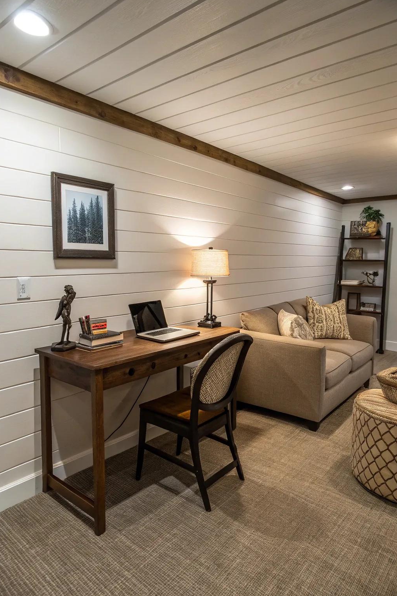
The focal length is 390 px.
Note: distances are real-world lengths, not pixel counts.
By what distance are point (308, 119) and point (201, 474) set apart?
236cm

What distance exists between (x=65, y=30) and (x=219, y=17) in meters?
0.66

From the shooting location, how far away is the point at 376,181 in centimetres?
462

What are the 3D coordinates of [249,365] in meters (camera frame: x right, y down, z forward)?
(0.44, 0.57, 3.32)

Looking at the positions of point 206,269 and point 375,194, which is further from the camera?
point 375,194

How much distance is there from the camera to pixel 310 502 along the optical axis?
2.18 meters

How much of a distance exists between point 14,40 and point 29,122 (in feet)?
1.39

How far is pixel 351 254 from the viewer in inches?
231

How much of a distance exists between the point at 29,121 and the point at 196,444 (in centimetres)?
194

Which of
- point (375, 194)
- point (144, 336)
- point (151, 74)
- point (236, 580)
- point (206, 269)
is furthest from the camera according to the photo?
point (375, 194)

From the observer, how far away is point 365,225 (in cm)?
563

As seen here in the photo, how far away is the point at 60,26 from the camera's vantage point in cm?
163

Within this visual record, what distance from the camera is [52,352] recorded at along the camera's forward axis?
6.79ft

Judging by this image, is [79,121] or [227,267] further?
[227,267]

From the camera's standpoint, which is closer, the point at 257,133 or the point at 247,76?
the point at 247,76

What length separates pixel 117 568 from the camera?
170 centimetres

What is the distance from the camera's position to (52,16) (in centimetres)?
156

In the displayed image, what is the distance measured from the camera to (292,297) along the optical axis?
15.7ft

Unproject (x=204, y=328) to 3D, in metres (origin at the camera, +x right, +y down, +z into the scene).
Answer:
(0.05, 0.23, 3.00)

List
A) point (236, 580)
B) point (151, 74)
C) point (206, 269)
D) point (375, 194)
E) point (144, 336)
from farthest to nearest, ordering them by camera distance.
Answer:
point (375, 194)
point (206, 269)
point (144, 336)
point (151, 74)
point (236, 580)

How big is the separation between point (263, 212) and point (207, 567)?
3215 mm

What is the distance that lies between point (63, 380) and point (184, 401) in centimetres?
71

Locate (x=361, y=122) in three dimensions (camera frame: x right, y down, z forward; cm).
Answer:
(114, -122, 271)
